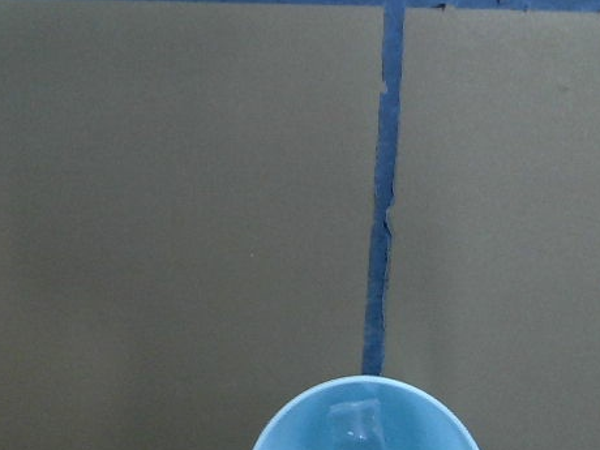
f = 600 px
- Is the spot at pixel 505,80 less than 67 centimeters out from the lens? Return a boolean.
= True
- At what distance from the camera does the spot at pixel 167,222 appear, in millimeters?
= 287
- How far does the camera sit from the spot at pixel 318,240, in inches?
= 11.0
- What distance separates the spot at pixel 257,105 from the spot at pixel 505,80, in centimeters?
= 11.6
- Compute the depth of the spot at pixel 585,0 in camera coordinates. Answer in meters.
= 0.277
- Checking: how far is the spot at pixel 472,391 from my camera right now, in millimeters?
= 264
